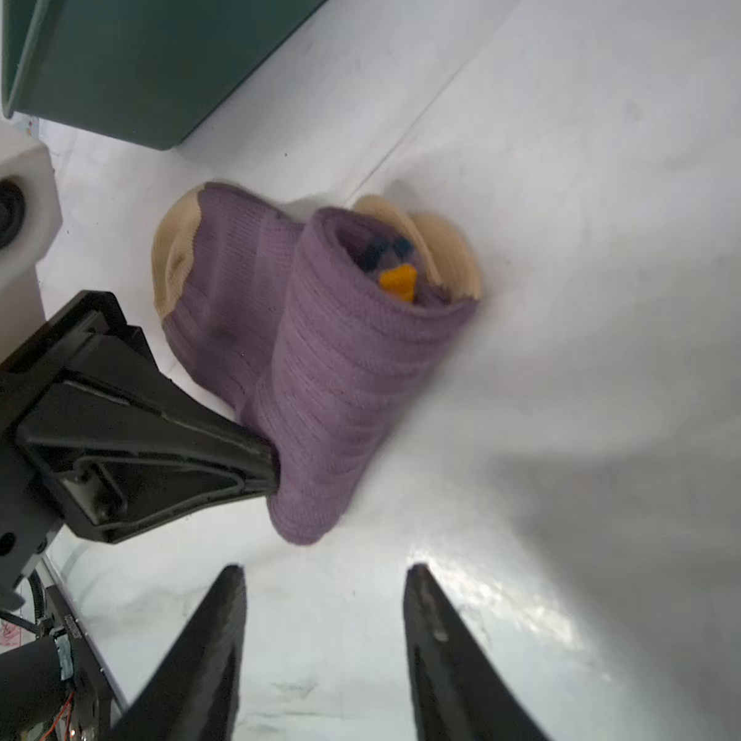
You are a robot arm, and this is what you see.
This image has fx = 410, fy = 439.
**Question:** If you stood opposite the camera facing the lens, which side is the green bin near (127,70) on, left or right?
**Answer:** Right

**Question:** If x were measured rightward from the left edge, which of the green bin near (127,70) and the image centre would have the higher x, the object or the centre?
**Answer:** The centre

